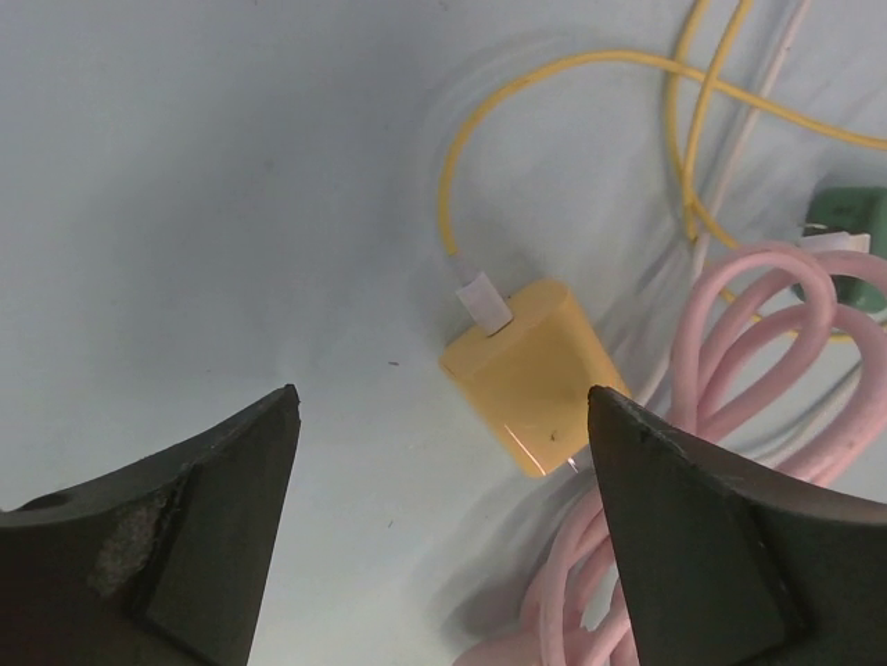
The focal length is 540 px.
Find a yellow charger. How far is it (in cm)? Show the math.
Location: (528, 375)
Opposite edges: (485, 420), (595, 334)
Span in the image = √((595 - 485)² + (420 - 334)²) = 140 px
Actual span ≈ 4.0 cm
Distance from the camera = focal length × actual span / span in the image = 540 × 4.0 / 140 = 15.4 cm
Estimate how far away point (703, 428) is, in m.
0.168
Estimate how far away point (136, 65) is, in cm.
13.3
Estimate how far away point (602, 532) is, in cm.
18.5
